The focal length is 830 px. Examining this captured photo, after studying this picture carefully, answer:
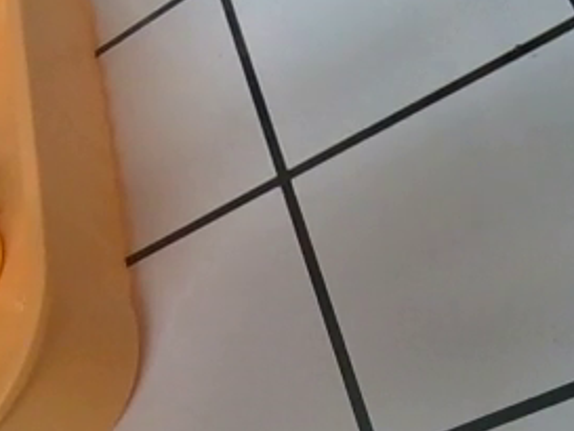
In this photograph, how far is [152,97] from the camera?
320 mm

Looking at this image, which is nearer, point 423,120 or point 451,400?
point 451,400

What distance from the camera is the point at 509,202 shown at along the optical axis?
23.9 cm

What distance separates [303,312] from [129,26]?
154 millimetres

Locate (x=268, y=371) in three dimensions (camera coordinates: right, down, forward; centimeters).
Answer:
(-0.6, 4.7, 24.8)

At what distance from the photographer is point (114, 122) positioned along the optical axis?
0.323 m

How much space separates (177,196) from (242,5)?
0.077 m

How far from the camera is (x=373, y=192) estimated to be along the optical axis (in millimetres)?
259

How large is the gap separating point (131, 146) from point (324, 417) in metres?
0.135

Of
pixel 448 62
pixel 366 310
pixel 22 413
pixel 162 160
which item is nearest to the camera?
pixel 22 413

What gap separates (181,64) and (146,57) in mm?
19

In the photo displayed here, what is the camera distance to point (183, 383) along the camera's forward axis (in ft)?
0.851

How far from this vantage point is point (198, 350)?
0.262 m

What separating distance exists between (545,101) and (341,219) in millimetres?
66

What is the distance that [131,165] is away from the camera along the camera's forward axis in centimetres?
31.0

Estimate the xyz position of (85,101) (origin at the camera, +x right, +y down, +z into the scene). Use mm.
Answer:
(-72, -40, 299)

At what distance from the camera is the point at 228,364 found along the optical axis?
25.5 centimetres

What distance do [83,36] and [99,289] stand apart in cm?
12.0

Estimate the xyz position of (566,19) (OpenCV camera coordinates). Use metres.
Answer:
(0.080, -0.055, 0.256)

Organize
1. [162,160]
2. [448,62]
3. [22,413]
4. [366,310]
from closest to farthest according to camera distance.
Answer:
[22,413], [366,310], [448,62], [162,160]

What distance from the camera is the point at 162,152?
12.03 inches

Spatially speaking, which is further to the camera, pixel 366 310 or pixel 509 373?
pixel 366 310

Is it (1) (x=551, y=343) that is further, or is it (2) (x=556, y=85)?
(2) (x=556, y=85)
